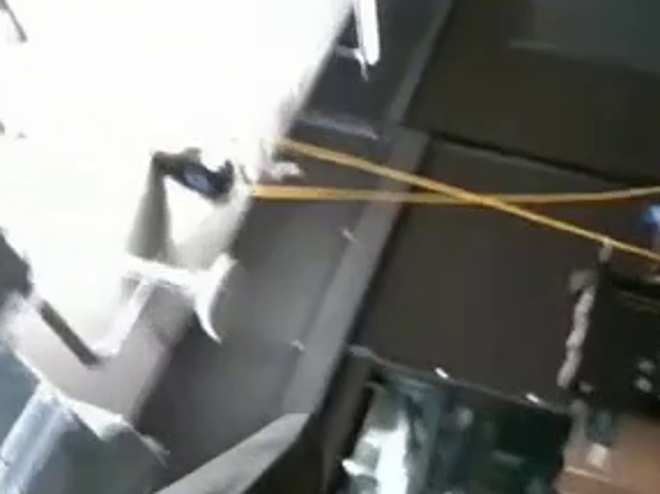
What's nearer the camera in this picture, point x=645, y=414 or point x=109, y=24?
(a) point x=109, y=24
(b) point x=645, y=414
(b)
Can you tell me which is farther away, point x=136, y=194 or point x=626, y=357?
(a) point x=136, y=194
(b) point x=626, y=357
(a)
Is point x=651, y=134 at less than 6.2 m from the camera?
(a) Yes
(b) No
(a)
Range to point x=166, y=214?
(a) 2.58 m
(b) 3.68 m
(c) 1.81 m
(b)
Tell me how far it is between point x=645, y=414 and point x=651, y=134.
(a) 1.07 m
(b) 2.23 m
(b)
